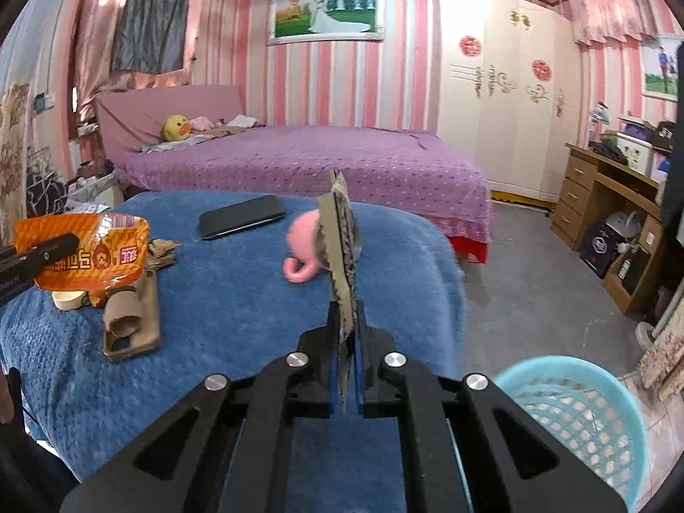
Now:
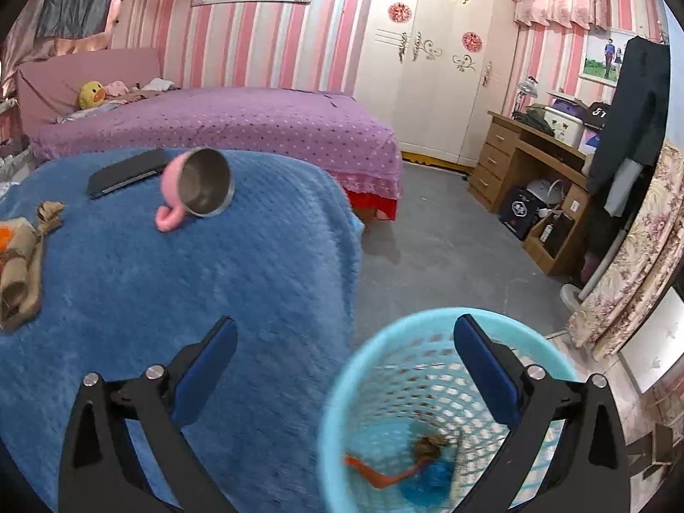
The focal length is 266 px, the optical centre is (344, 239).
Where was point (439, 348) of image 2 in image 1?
[533, 390]
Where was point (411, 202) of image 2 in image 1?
[498, 244]
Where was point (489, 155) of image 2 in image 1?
[569, 190]
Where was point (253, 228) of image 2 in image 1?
[385, 286]
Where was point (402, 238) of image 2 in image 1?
[490, 281]
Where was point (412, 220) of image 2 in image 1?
[500, 262]
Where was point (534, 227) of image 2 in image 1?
[613, 263]
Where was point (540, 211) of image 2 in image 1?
[619, 246]
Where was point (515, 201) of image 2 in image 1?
[595, 237]
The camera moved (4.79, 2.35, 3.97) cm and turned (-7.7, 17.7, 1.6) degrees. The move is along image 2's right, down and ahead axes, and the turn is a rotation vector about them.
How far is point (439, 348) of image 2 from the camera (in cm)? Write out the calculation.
Same point in image 1: (533, 390)
Lens distortion: too large to triangulate
Depth: about 23.6 cm
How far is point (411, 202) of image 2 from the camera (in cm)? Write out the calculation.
Same point in image 1: (498, 244)
Lens distortion: too large to triangulate
Depth: about 166.2 cm
